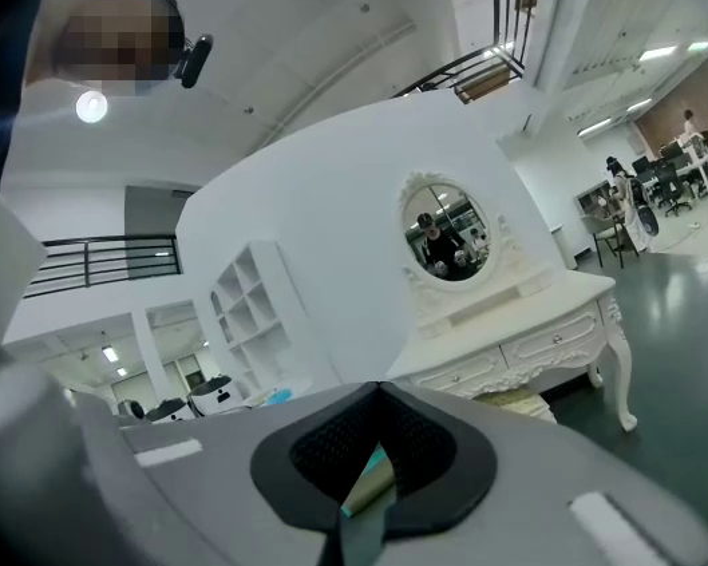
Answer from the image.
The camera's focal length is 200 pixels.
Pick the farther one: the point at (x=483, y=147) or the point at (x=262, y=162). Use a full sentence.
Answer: Comparing the point at (x=262, y=162) and the point at (x=483, y=147), the more distant object is the point at (x=262, y=162).
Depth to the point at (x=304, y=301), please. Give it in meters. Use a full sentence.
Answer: The estimated depth of the point at (x=304, y=301) from the camera is 1.52 m.
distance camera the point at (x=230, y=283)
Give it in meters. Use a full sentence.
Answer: Relative to the camera, the point at (x=230, y=283) sits at a depth of 1.81 m.
